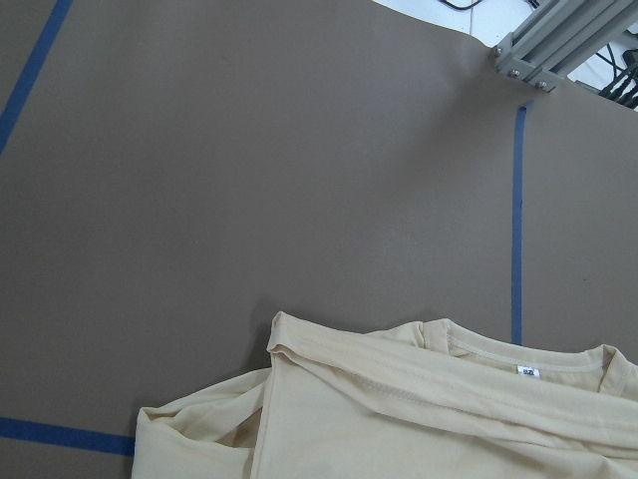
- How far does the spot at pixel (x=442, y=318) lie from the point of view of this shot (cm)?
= 35.7
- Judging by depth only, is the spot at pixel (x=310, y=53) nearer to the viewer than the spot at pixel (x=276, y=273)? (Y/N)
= N.
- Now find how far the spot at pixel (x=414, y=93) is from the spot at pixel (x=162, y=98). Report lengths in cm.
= 21.4
